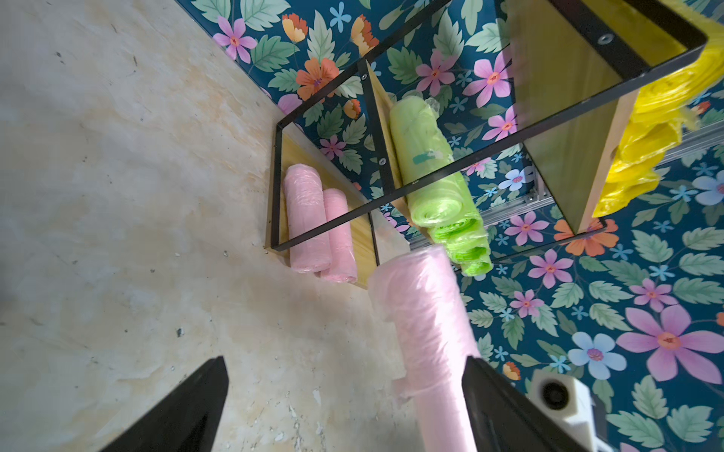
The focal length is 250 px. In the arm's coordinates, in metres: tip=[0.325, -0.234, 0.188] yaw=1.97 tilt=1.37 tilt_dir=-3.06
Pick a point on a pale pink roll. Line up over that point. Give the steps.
Pale pink roll: at (340, 272)
Where the gripper would land: (131, 412)
Gap right in the picture ≈ 0.154 m
Gap up in the picture ≈ 0.163 m
Picture right, in the arm's axes = (cos(yaw), sin(yaw)) = (cos(1.97), sin(1.97)) = (-0.389, 0.921)
Picture up, in the arm's axes = (-sin(yaw), cos(yaw)) = (-0.921, -0.389)
Move = gap right · picture right + gap up · picture up = 0.154 · (-0.389, 0.921) + 0.163 · (-0.921, -0.389) = (-0.210, 0.078) m
New position = tip + move = (0.325, -0.234) + (-0.210, 0.078) = (0.115, -0.156) m
Distance to move = √((-0.210)² + 0.078²) = 0.224 m
Lined up to begin with (within 0.02 m)? 0.224 ≥ 0.02, so no
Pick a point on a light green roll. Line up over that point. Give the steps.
Light green roll: at (423, 149)
Where the gripper would land: (131, 412)
Gap right in the picture ≈ 0.072 m
Gap up in the picture ≈ 0.197 m
Picture right, in the arm's axes = (cos(yaw), sin(yaw)) = (cos(1.97), sin(1.97)) = (-0.389, 0.921)
Picture up, in the arm's axes = (-sin(yaw), cos(yaw)) = (-0.921, -0.389)
Move = gap right · picture right + gap up · picture up = 0.072 · (-0.389, 0.921) + 0.197 · (-0.921, -0.389) = (-0.209, -0.010) m
New position = tip + move = (0.325, -0.234) + (-0.209, -0.010) = (0.116, -0.244) m
Distance to move = √((-0.209)² + (-0.010)²) = 0.209 m
Lined up to begin with (within 0.02 m)? 0.209 ≥ 0.02, so no
